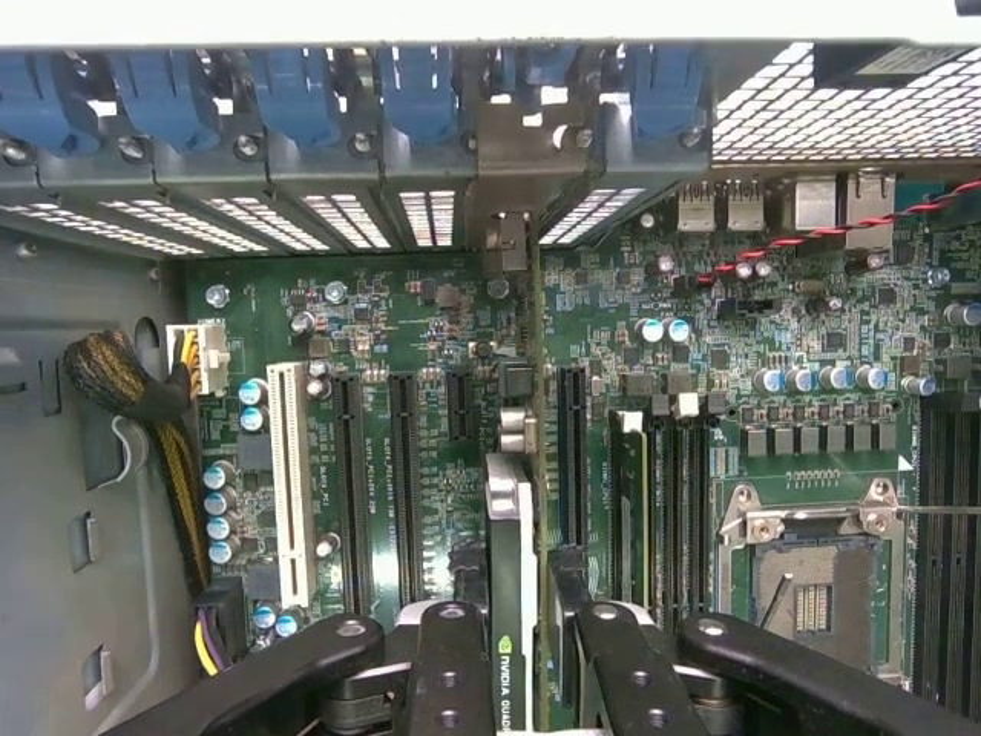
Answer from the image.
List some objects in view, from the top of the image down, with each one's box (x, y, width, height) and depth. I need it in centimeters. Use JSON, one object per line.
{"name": "blue plastic clip", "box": [625, 44, 79, 96], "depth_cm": 9.8}
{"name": "blue plastic clip", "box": [376, 46, 81, 98], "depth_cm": 9.8}
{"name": "blue plastic clip", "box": [247, 49, 95, 98], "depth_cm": 9.6}
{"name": "blue plastic clip", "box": [109, 51, 112, 101], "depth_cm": 9.4}
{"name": "blue plastic clip", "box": [0, 52, 100, 106], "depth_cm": 9.3}
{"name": "cylindrical capacitor", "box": [943, 302, 38, 25], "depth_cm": 23.1}
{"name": "cylindrical capacitor", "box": [635, 317, 30, 26], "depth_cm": 22.2}
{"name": "black yellow cable bundle", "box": [64, 330, 146, 266], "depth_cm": 14.9}
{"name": "white PCI slot", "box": [267, 362, 49, 245], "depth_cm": 20.8}
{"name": "cylindrical capacitor", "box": [855, 365, 32, 26], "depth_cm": 22.7}
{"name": "black expansion slot", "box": [556, 366, 33, 180], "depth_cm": 22.1}
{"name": "cylindrical capacitor", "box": [819, 366, 30, 25], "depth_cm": 22.8}
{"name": "cylindrical capacitor", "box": [753, 370, 29, 24], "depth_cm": 22.7}
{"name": "black expansion slot", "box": [388, 373, 37, 233], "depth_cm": 22.0}
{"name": "black expansion slot", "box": [333, 376, 41, 239], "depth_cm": 22.3}
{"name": "cylindrical capacitor", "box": [901, 376, 36, 21], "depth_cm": 23.1}
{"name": "cylindrical capacitor", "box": [238, 377, 30, 29], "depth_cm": 21.2}
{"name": "cylindrical capacitor", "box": [239, 406, 29, 26], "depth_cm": 21.3}
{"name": "cylindrical capacitor", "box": [202, 460, 34, 31], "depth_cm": 21.5}
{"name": "cylindrical capacitor", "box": [202, 486, 36, 31], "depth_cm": 21.5}

